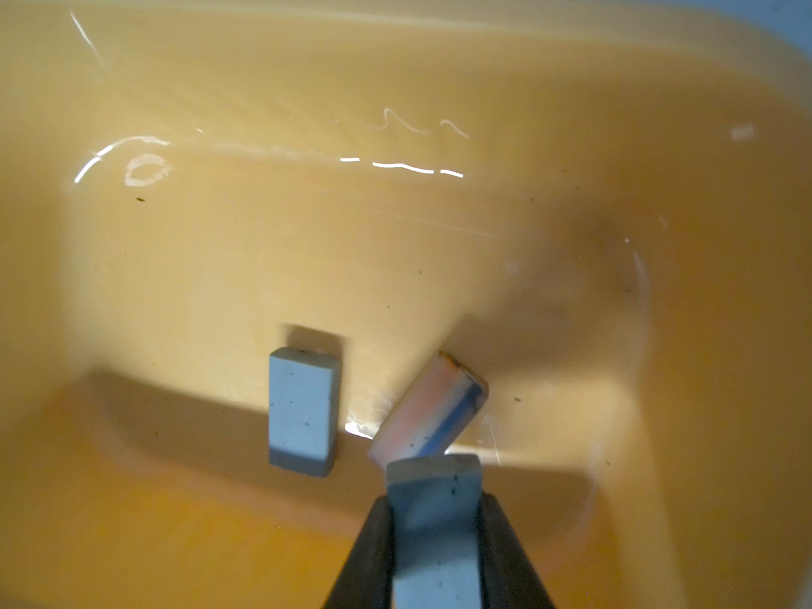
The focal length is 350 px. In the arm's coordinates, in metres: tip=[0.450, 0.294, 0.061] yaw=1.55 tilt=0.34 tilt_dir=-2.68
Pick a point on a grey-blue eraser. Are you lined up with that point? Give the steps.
Grey-blue eraser: pixel (434, 526)
Going straight down, the gripper lands at: (428, 508)
Error right in the image ≈ 0.003 m
Error up in the image ≈ 0.004 m
Image right, in the arm's axes = (cos(yaw), sin(yaw)) = (cos(1.55), sin(1.55)) = (0.021, 1.000)
Image up, in the arm's axes = (-sin(yaw), cos(yaw)) = (-1.000, 0.021)
Move = error right * image right + error up * image up = 0.003 * (0.021, 1.000) + 0.004 * (-1.000, 0.021) = (-0.004, 0.003) m
New position = tip + move = (0.450, 0.294) + (-0.004, 0.003) = (0.446, 0.297) m
Distance to move = sqrt((-0.004)^2 + 0.003^2) = 0.005 m
Lined up (within 0.02 m)? 0.005 < 0.02, so yes
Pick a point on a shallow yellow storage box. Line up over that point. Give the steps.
Shallow yellow storage box: pixel (248, 233)
Going straight down, the gripper lands at: (428, 508)
Error right in the image ≈ -0.074 m
Error up in the image ≈ 0.070 m
Image right, in the arm's axes = (cos(yaw), sin(yaw)) = (cos(1.55), sin(1.55)) = (0.021, 1.000)
Image up, in the arm's axes = (-sin(yaw), cos(yaw)) = (-1.000, 0.021)
Move = error right * image right + error up * image up = -0.074 * (0.021, 1.000) + 0.070 * (-1.000, 0.021) = (-0.072, -0.073) m
New position = tip + move = (0.450, 0.294) + (-0.072, -0.073) = (0.378, 0.221) m
Distance to move = sqrt((-0.072)^2 + (-0.073)^2) = 0.103 m
Lined up to begin with (within 0.02 m)? 0.103 >= 0.02, so no
